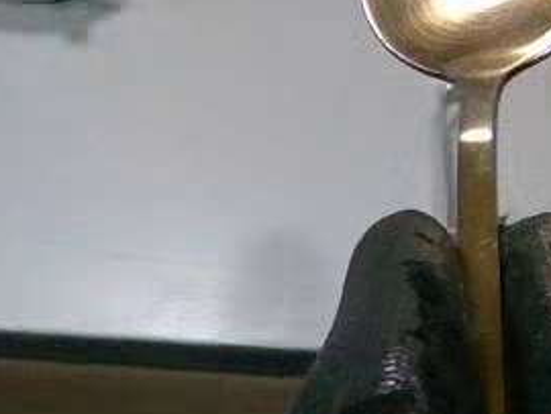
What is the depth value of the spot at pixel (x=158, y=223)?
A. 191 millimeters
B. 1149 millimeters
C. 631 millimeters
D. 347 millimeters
D
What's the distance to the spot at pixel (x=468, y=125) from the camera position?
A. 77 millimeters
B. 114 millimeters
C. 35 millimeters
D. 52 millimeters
B
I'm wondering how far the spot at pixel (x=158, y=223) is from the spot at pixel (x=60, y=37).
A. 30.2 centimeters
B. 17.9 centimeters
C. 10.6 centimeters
B
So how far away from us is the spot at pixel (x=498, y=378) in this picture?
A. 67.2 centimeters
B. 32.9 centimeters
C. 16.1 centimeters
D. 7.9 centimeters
D
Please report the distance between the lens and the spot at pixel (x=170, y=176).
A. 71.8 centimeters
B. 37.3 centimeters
B
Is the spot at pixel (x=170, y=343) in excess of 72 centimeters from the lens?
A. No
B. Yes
A
